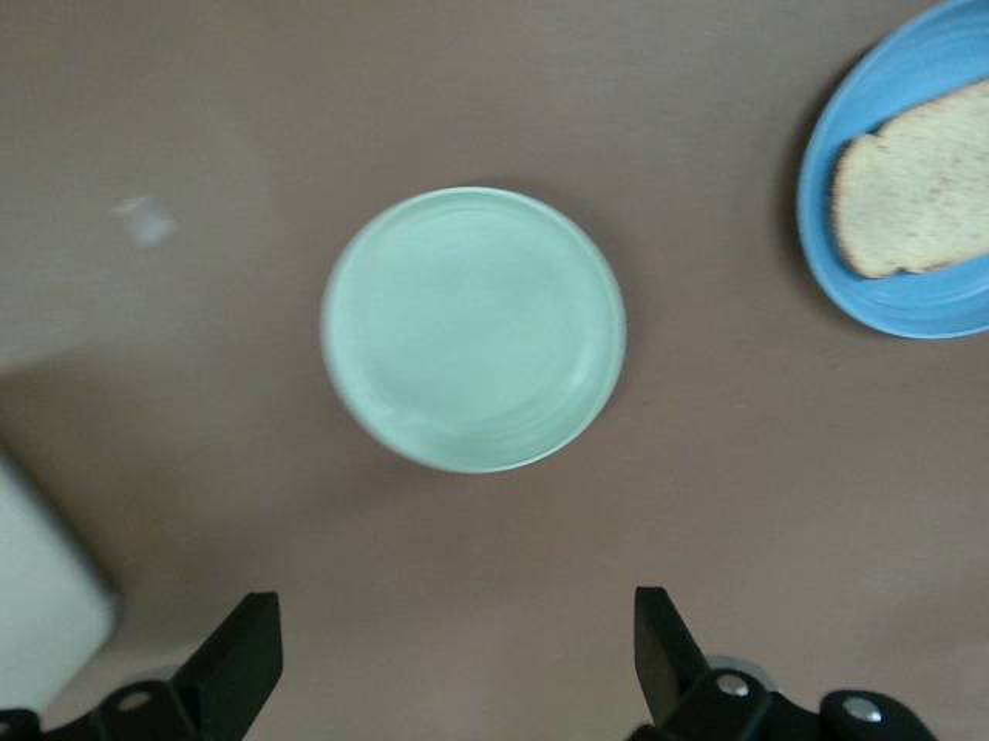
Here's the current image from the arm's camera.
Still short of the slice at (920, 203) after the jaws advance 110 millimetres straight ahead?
Yes
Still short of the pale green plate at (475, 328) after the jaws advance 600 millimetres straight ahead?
No
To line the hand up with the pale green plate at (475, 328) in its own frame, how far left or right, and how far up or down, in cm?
Left 0.7 centimetres, up 7.4 centimetres
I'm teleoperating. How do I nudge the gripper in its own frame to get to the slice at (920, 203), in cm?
Right 26.9 centimetres, up 15.1 centimetres, forward 21.6 centimetres
